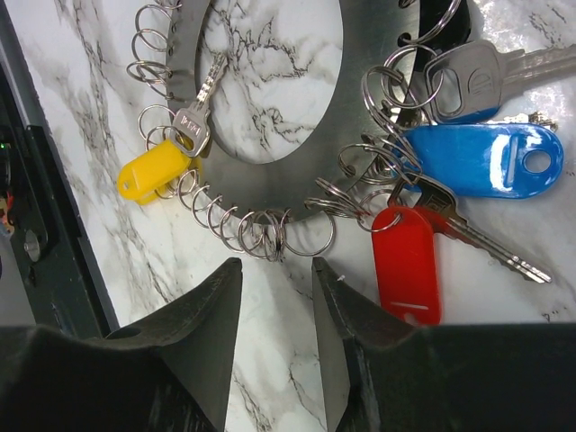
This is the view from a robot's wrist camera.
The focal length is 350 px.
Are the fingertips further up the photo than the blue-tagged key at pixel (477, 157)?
no
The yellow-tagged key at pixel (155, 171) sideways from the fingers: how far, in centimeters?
left: 6.5
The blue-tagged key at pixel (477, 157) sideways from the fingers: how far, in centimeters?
right: 6.2
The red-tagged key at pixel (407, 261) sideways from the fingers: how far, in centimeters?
right: 4.6
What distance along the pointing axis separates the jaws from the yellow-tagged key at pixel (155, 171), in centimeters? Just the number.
5.8
